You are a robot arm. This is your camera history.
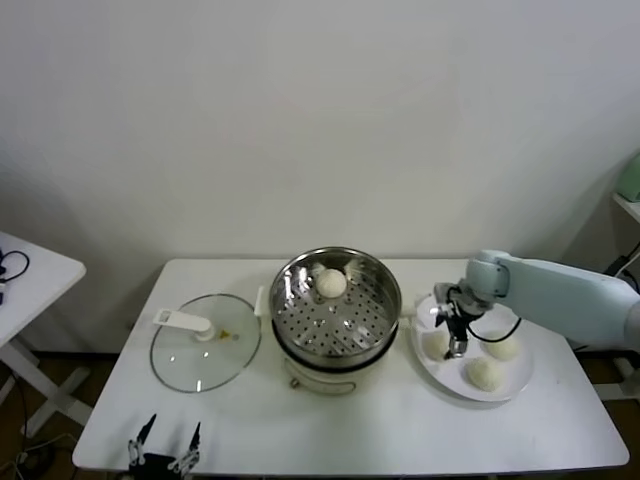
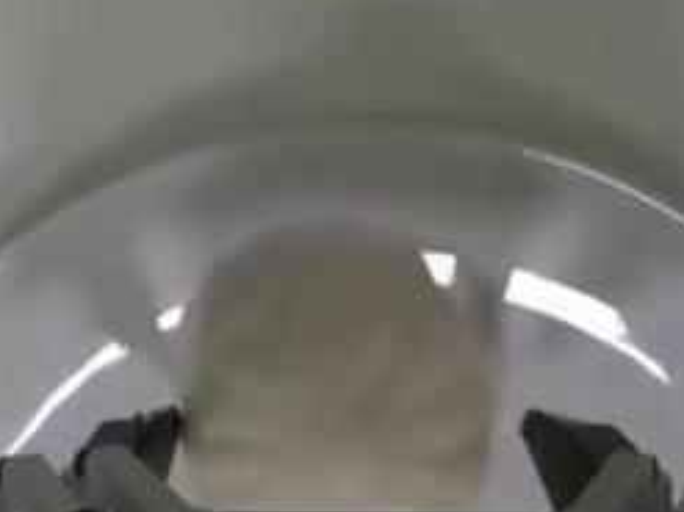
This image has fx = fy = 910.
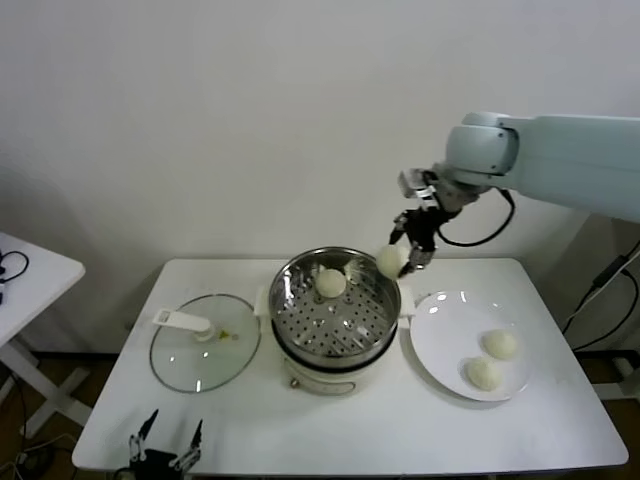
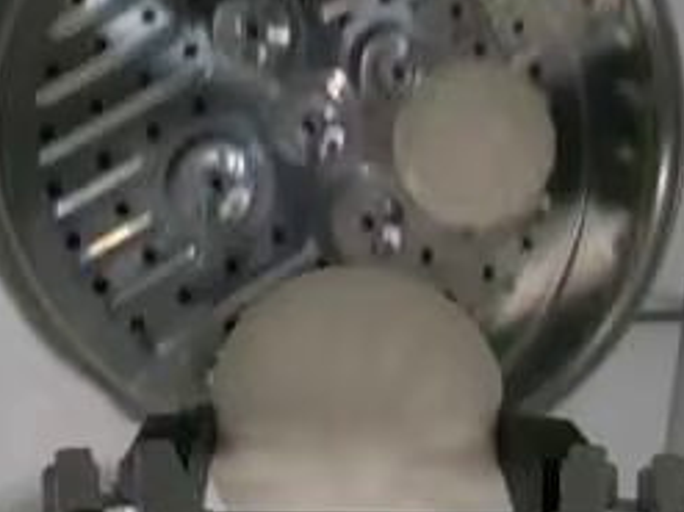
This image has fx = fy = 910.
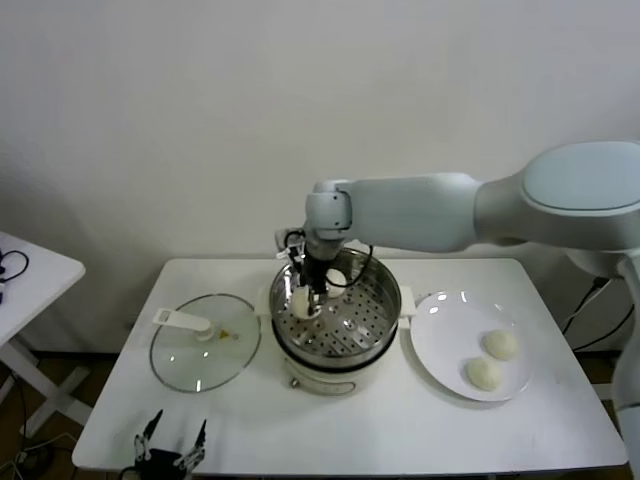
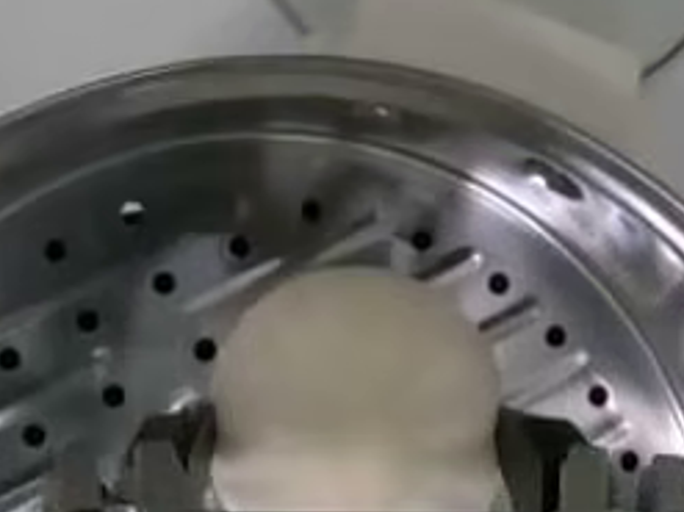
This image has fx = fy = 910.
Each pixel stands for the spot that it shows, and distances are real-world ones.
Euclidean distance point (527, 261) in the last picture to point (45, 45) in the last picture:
9.9 in
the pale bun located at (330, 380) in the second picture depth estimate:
10.2 in
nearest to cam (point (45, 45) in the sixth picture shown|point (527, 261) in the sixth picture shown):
point (527, 261) in the sixth picture shown
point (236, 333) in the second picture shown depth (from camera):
9.6 in
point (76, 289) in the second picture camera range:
9.0 in
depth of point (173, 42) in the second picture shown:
9.8 in
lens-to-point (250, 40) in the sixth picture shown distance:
16.5 in
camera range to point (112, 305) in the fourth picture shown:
15.3 in
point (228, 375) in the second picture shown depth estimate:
10.1 in
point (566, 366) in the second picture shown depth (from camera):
10.0 in
